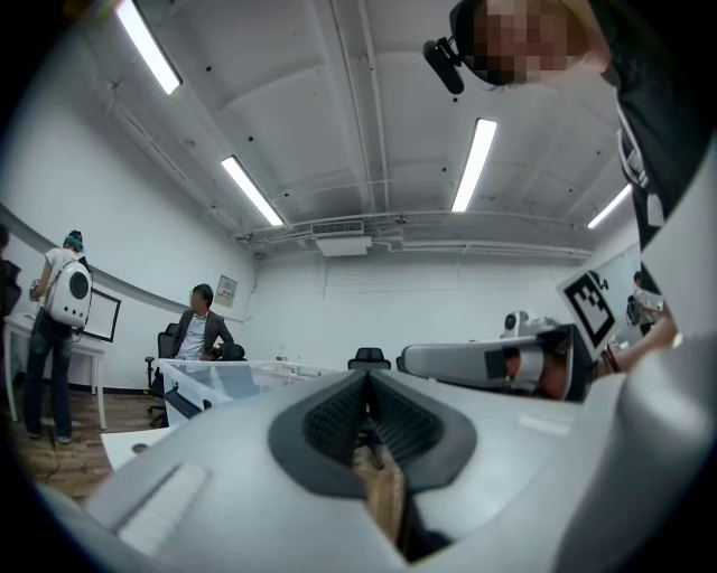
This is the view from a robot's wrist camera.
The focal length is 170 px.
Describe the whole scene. A wide-angle view shows a white room with strip lights on the ceiling and several people in it. Dark gripper jaws are in the foreground, and a person leans in at the upper right. On the left, one person sits in a chair and another stands at a white table wearing a white backpack.
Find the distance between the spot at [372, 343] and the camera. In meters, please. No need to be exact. It's about 2.8 meters away.
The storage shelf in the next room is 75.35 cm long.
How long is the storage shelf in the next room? 75.35 cm
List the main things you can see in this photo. People, ceiling lights, tables, office chairs, a white backpack, gripper jaws
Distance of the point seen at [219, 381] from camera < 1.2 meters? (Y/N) Y.
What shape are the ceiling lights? They are long, narrow rectangles.
